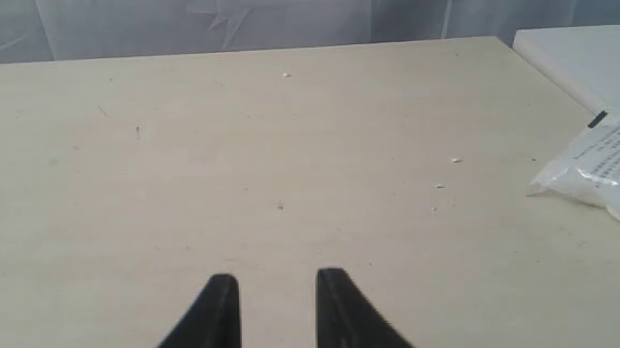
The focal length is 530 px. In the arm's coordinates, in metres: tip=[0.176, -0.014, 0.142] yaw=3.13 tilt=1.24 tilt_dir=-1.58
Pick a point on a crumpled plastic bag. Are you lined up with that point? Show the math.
Crumpled plastic bag: pixel (582, 170)
Spot straight below the gripper: below the image
Offset right in the image: about 0.236 m
Offset up in the image: about 0.241 m
Image right, in the arm's axes = (cos(yaw), sin(yaw)) = (cos(3.13), sin(3.13)) = (-1.000, 0.012)
Image up, in the arm's axes = (-sin(yaw), cos(yaw)) = (-0.012, -1.000)
Move = offset right * image right + offset up * image up = 0.236 * (-1.000, 0.012) + 0.241 * (-0.012, -1.000) = (-0.239, -0.238) m
New position = tip + move = (0.176, -0.014) + (-0.239, -0.238) = (-0.063, -0.252) m
Length of the move = sqrt((-0.239)^2 + (-0.238)^2) = 0.337 m
Lined up (within 0.02 m)? 0.337 >= 0.02, so no
